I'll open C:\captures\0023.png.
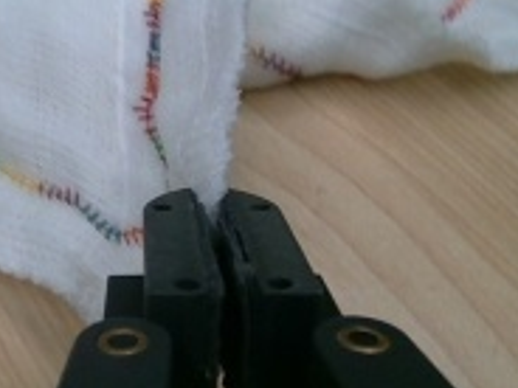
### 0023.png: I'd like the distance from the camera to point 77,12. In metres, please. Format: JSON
{"estimate_m": 0.142}

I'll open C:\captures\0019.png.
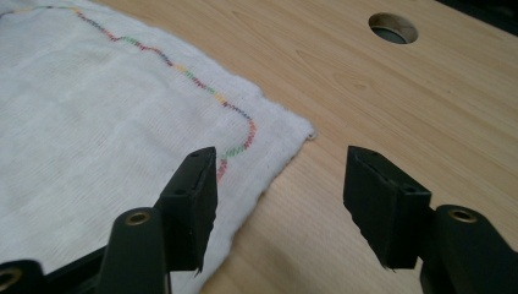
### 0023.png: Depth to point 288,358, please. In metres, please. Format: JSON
{"estimate_m": 0.075}

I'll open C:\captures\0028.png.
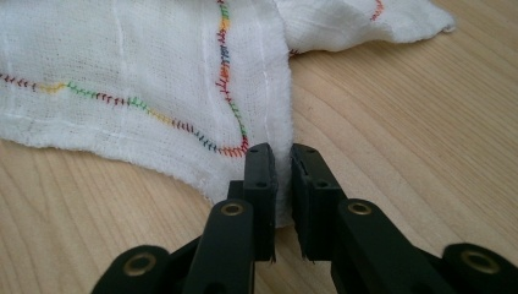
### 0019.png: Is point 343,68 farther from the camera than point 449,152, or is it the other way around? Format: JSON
{"estimate": "point 343,68"}

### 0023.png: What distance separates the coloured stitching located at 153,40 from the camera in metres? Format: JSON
{"estimate_m": 0.130}

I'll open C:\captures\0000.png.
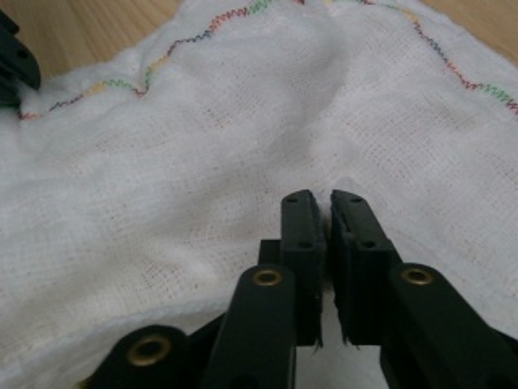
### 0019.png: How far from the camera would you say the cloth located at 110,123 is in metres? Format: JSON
{"estimate_m": 0.175}

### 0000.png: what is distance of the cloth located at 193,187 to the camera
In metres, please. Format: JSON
{"estimate_m": 0.117}

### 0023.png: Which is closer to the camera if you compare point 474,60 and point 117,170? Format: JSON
{"estimate": "point 117,170"}

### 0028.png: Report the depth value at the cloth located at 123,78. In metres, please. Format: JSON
{"estimate_m": 0.104}

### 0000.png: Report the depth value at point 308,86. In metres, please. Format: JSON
{"estimate_m": 0.147}

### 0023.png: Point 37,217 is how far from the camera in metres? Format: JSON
{"estimate_m": 0.121}

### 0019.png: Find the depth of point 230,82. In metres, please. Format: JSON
{"estimate_m": 0.204}

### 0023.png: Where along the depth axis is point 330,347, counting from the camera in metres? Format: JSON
{"estimate_m": 0.069}

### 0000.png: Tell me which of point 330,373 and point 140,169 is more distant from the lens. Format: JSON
{"estimate": "point 140,169"}

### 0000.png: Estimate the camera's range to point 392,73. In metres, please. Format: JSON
{"estimate_m": 0.158}

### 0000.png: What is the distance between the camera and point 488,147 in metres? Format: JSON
{"estimate_m": 0.142}

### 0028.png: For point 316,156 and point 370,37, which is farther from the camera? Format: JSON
{"estimate": "point 370,37"}

